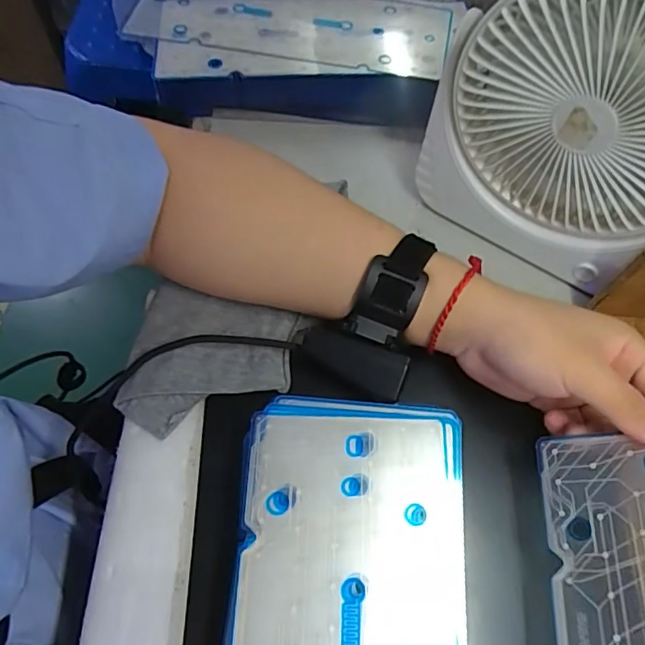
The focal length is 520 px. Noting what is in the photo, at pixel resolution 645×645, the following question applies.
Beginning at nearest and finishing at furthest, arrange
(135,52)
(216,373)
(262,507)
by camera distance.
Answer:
(262,507) → (216,373) → (135,52)

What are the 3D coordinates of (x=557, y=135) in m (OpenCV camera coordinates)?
(0.145, -0.114, 0.320)

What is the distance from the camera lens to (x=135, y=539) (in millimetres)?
304

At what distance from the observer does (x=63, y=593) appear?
38.7cm

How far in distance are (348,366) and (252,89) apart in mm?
277

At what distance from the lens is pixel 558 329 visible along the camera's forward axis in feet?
0.93

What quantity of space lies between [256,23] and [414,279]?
325 millimetres

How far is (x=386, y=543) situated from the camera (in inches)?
10.36

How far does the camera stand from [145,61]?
3.460 ft

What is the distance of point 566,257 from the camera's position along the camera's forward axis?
1.246 ft

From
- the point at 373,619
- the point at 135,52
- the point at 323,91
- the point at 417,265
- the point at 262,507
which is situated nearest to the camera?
the point at 373,619

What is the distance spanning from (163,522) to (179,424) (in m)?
0.06

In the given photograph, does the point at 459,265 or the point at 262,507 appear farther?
the point at 459,265

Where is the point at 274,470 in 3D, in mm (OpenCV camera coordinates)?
(-26, 82, 282)

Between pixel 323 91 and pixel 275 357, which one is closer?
pixel 275 357

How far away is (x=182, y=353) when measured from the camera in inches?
14.08

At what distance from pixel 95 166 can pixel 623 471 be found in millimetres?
325

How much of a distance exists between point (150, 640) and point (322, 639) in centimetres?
10.0

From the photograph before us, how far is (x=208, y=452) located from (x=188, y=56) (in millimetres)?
343

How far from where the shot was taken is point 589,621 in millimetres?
245

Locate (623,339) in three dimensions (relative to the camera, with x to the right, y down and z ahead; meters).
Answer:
(0.172, 0.010, 0.287)

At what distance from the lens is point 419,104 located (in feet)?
1.55
